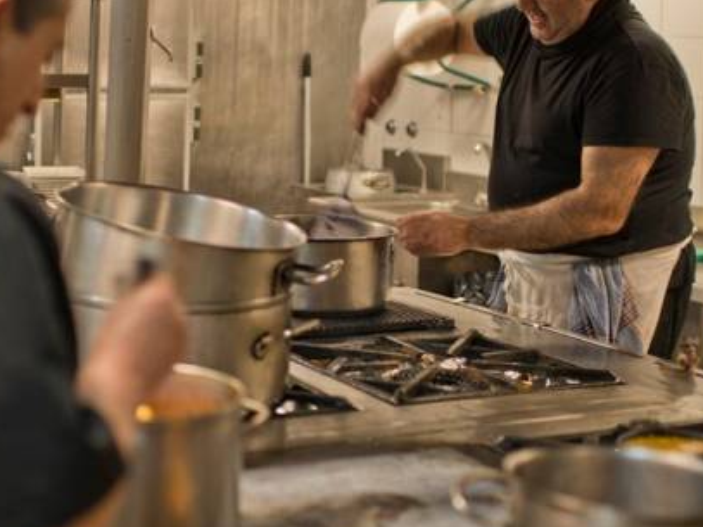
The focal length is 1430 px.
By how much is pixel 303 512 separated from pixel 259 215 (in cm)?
70

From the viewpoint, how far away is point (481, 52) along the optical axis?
395 cm

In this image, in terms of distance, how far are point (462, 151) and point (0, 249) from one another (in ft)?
16.0

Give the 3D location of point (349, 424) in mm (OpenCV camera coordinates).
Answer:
(-3, 250, 2221)

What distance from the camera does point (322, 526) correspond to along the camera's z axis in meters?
1.75

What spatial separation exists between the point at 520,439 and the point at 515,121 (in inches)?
63.5

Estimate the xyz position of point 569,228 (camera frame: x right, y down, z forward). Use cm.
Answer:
(49, -8, 329)

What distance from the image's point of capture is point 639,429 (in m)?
2.06

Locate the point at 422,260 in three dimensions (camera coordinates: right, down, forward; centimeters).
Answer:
(25, -1, 518)

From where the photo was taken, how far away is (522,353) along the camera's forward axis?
2.74 meters

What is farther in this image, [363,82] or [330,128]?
[330,128]

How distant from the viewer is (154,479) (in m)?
1.50

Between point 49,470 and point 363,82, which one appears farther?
point 363,82

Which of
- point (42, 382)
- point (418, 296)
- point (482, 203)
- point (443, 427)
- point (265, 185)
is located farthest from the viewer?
point (265, 185)

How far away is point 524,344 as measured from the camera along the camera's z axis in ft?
9.48

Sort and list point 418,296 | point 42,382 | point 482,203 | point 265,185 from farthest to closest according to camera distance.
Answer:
point 265,185 > point 482,203 > point 418,296 > point 42,382

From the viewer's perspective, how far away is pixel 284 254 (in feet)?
6.91

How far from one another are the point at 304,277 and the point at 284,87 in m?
4.55

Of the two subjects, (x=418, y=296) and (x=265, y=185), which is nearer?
(x=418, y=296)

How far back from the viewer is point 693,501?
1425 mm

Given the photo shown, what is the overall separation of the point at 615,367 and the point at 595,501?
50.7 inches

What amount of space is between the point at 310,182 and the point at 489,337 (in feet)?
12.7

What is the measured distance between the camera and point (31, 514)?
1.16 meters
